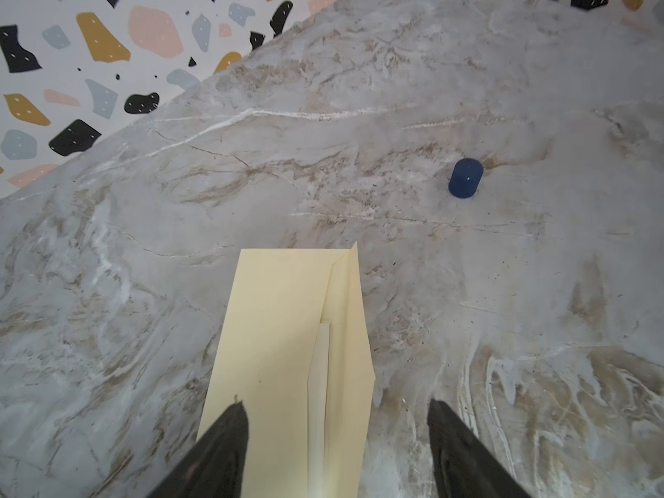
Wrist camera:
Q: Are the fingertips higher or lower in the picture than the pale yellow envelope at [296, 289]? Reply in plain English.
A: In the picture, the fingertips appear lower than the pale yellow envelope at [296, 289].
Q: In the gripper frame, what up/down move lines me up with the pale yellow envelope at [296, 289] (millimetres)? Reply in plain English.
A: The TCP, moving up or down in the gripper's own frame to center on the pale yellow envelope at [296, 289], needs to go 46 millimetres down.
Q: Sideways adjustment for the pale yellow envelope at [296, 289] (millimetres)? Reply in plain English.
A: The side offset from the fingertips to the pale yellow envelope at [296, 289] works out to 36 millimetres left.
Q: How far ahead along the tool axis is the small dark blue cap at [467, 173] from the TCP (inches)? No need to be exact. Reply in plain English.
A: The remaining forward travel before the fingers are even with the small dark blue cap at [467, 173] is 8 inches.
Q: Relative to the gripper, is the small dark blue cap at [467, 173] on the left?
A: no
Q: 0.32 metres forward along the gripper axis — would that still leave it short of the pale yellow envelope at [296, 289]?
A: no
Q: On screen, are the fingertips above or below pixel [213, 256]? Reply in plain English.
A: The fingertips appear below pixel [213, 256] in the photo.
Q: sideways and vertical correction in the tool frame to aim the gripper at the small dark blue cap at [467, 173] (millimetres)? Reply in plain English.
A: The alignment correction needed for the small dark blue cap at [467, 173] in the gripper's frame is 120 millimetres right and 41 millimetres up.
